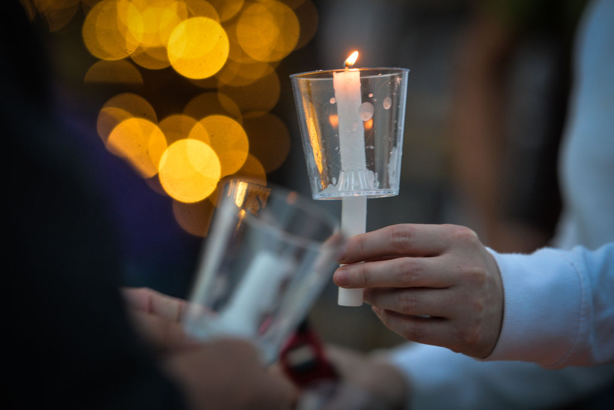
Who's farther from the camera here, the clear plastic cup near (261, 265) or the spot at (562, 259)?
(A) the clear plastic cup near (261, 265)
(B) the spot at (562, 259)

B

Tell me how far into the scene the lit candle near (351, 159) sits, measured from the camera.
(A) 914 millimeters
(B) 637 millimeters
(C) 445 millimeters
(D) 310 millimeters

C

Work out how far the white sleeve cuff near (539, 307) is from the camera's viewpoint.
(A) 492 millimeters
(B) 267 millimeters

A

